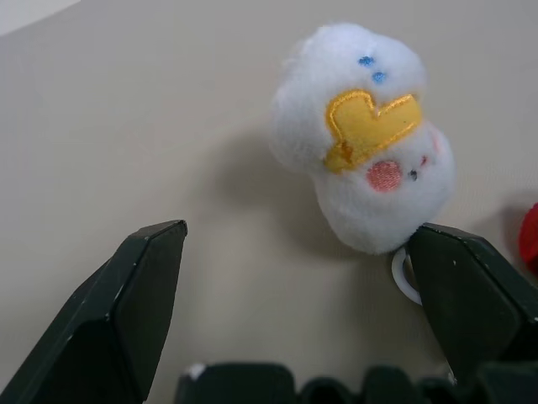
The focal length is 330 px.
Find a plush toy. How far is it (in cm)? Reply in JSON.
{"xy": [366, 135], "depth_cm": 8.4}
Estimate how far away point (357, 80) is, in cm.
8.4
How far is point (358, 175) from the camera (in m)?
0.088
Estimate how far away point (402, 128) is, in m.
0.085
